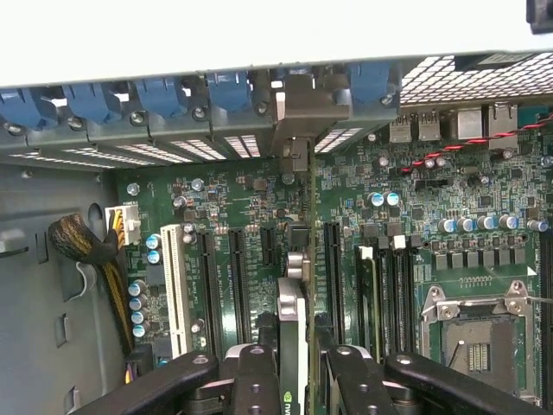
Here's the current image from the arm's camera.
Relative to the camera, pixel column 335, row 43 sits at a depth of three inches.
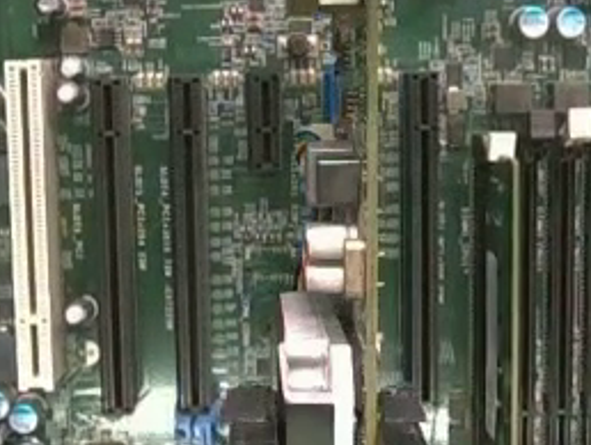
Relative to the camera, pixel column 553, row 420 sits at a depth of ten inches.
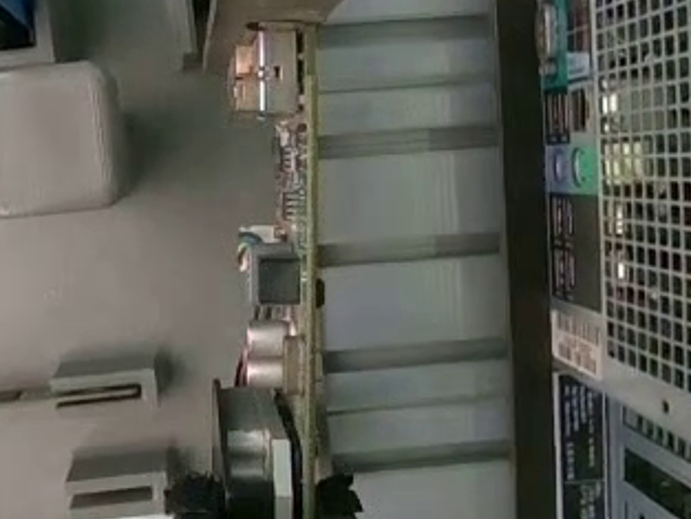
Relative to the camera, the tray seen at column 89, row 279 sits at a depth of twelve inches.
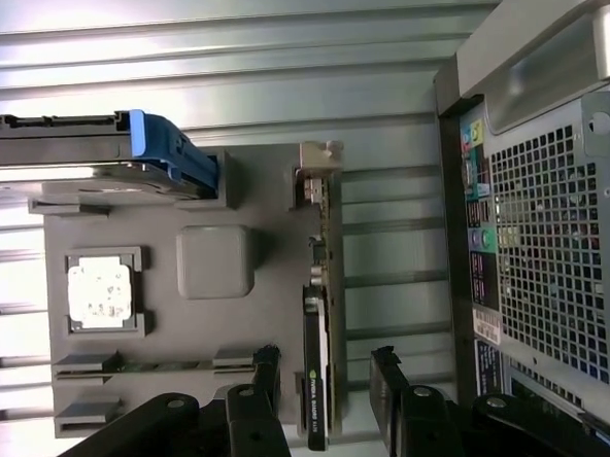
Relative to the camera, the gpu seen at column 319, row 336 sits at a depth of nine inches.
